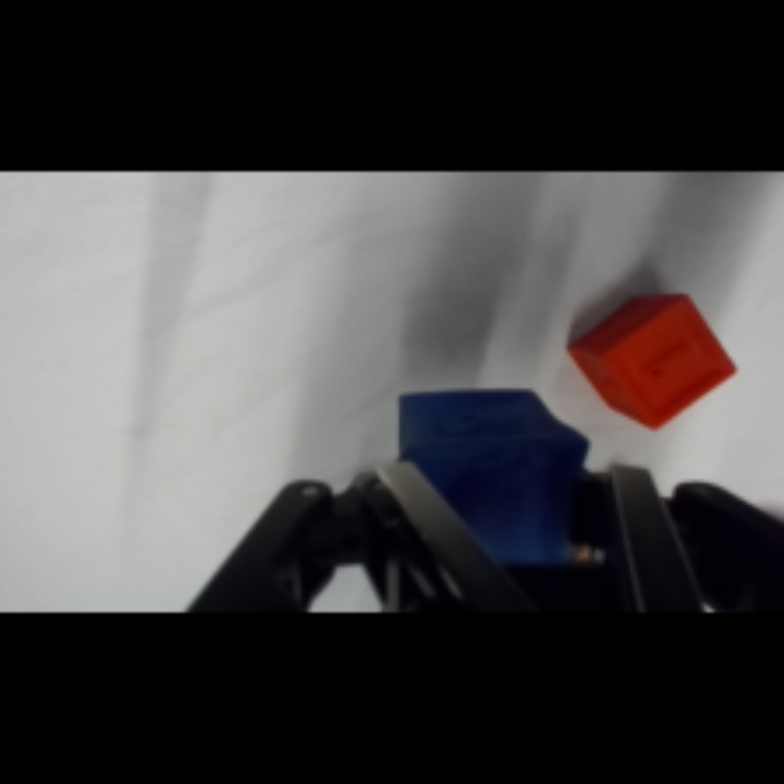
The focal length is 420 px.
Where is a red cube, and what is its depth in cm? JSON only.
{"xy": [652, 358], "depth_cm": 23.5}
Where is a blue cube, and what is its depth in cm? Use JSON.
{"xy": [488, 474], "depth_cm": 12.7}
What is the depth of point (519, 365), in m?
0.29
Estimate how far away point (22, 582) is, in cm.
32.6
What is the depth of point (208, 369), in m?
0.29
